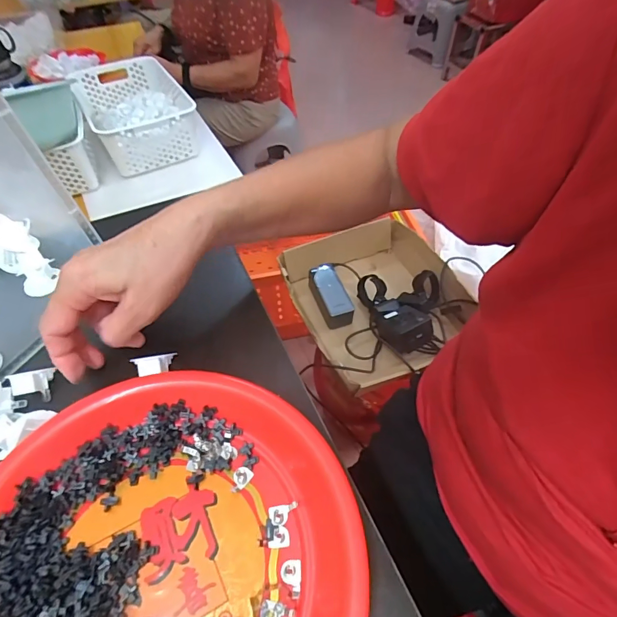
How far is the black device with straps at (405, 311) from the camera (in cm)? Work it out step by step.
Opposite edges: (423, 270), (422, 350)
True size ≈ 15.7 cm
Size in the image = √((423 - 422)² + (350 - 270)²) = 80 px
Focal length ≈ 410 px
Distance from the camera = focal length · true size / size in the image = 410 · 15.7 / 80 = 80.5 cm
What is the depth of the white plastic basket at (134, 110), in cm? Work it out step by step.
Opposite edges: (121, 60), (158, 170)
True size ≈ 27.2 cm
Size in the image = √((158 - 121)² + (170 - 60)²) = 116 px
Distance from the camera = focal length · true size / size in the image = 410 · 27.2 / 116 = 96.1 cm
